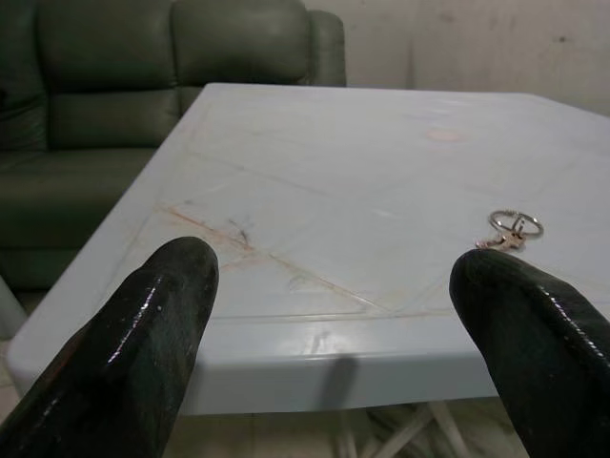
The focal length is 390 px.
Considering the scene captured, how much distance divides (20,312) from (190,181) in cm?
95.1

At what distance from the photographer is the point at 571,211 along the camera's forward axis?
13.84 inches

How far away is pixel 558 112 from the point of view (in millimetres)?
756

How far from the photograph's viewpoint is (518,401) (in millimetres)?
76

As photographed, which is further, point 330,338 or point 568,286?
point 330,338

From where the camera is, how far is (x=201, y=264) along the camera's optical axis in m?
0.09

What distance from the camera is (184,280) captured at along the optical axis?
79 millimetres

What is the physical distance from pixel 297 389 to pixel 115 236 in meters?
0.18

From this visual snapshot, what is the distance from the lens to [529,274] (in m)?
0.08

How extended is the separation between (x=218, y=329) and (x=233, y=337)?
11mm

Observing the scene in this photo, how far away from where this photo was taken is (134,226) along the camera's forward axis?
30.5 cm

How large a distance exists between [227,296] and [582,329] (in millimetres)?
202

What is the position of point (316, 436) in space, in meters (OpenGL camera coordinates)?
(0.017, -0.467, -0.859)

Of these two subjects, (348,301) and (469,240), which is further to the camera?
(469,240)

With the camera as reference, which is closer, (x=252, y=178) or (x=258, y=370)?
(x=258, y=370)

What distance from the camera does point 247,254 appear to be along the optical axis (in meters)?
0.28

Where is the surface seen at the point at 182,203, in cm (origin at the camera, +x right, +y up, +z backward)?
(-11.4, 2.3, -34.2)

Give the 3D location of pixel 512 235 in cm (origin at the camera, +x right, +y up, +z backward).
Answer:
(16.4, -0.5, -30.8)

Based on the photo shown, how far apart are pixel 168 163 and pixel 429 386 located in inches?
13.73

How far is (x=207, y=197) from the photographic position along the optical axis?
354 mm

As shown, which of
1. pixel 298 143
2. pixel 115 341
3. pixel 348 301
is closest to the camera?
pixel 115 341

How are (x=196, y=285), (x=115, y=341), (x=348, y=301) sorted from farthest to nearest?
(x=348, y=301), (x=196, y=285), (x=115, y=341)

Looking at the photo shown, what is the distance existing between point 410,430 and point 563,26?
3.216 feet
